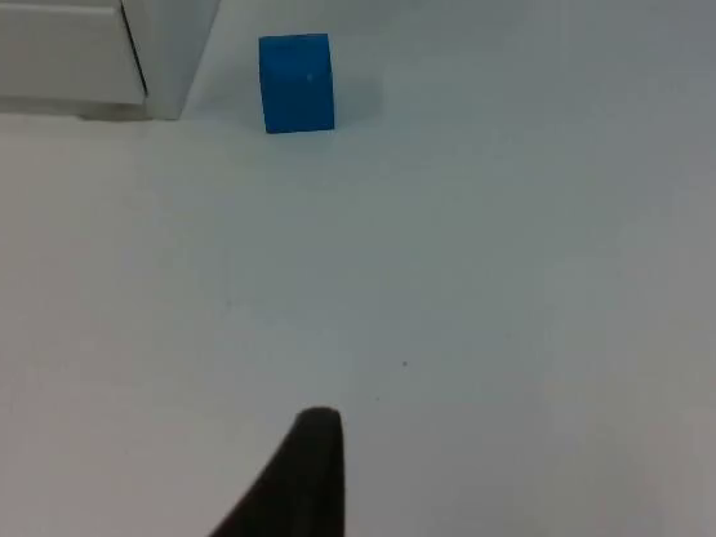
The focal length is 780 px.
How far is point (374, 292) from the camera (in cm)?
47.2
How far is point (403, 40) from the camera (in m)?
0.64
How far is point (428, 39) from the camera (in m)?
0.64
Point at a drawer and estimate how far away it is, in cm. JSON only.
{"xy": [27, 52], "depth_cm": 51.9}
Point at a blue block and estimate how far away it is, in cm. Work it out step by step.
Location: (294, 62)
Opposite edges: (293, 36), (299, 130)
Span in the image = sqrt((299 - 293)**2 + (130 - 36)**2) = 94 px
Real span ~ 6.4 cm
Depth = focal length * real span / span in the image = 780 * 6.4 / 94 = 53.1 cm
